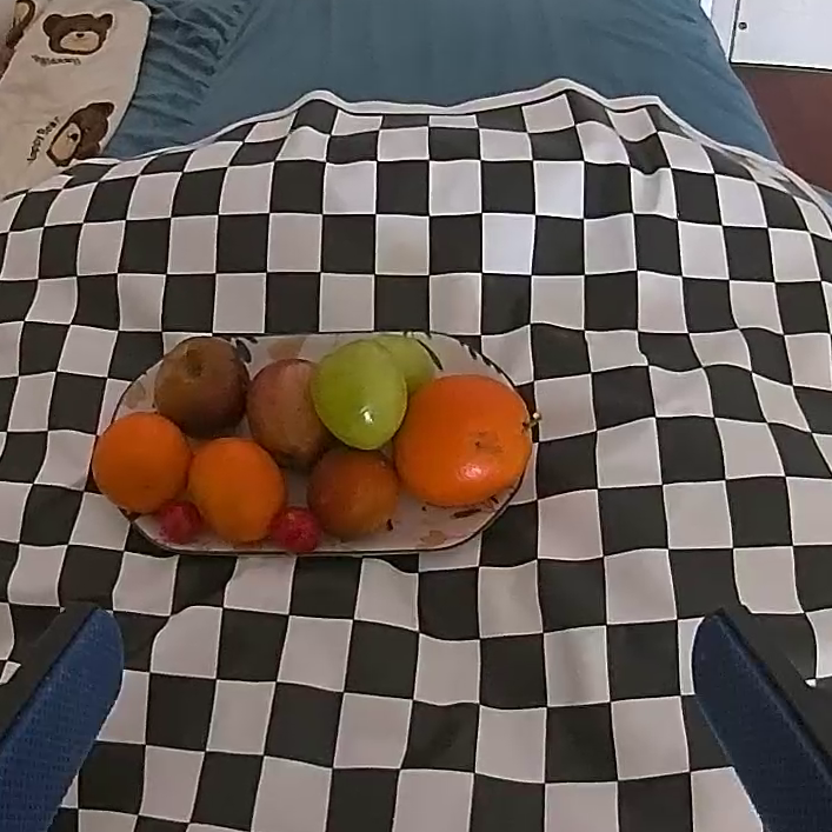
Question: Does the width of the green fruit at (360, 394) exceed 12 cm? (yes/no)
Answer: No

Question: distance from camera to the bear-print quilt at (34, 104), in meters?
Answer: Somewhere near 1.20 m.

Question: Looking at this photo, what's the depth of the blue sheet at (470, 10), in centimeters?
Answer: 125 cm.

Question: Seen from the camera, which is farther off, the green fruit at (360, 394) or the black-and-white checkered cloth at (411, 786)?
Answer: the green fruit

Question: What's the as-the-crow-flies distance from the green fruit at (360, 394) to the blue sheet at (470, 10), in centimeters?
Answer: Roughly 114 cm.

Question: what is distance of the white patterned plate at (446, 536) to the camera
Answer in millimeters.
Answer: Its depth is about 433 mm.

